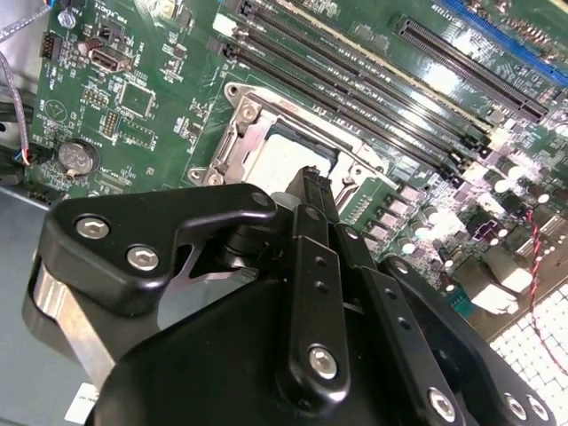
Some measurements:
**Question:** Give me the range from the camera to the spot at pixel (x=539, y=295). [millimetres] Return JSON.
**Answer:** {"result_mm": 206}

**Question:** So how far away from us is the spot at pixel (x=122, y=34) in this picture, in millimetres? Return JSON.
**Answer:** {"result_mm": 175}

**Question:** The spot at pixel (x=504, y=111) — depth, in millimetres? Return JSON.
**Answer:** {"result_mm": 184}

**Question:** What's the camera-distance offset of the spot at pixel (x=409, y=78) beyond the spot at pixel (x=65, y=252), in millimetres? Return JSON.
**Answer:** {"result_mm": 112}

**Question:** Estimate the distance from the camera to the spot at pixel (x=57, y=51). [millimetres] Return JSON.
**Answer:** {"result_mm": 178}

**Question:** In this image, is the spot at pixel (x=170, y=153) over 500 mm away from the camera? Return JSON.
**Answer:** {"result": false}

